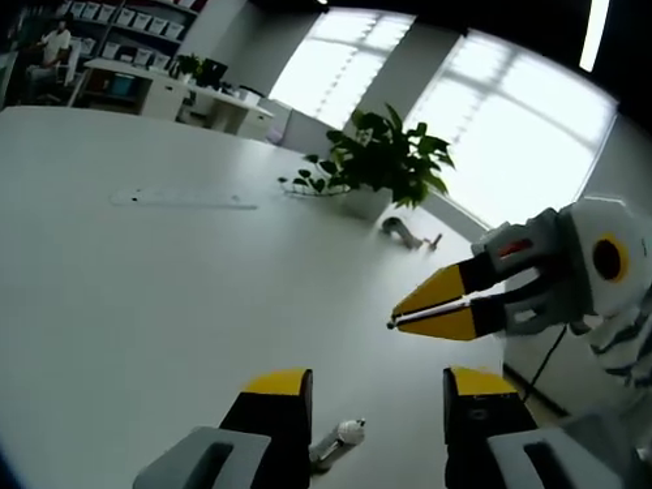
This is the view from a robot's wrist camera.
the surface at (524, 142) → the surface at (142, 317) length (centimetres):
265
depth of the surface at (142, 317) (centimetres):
22
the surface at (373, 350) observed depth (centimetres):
34
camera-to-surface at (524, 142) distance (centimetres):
183
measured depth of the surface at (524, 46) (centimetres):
163
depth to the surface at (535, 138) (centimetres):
176
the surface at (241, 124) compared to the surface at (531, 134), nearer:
surface at (531, 134)
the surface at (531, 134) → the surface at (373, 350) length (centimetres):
249
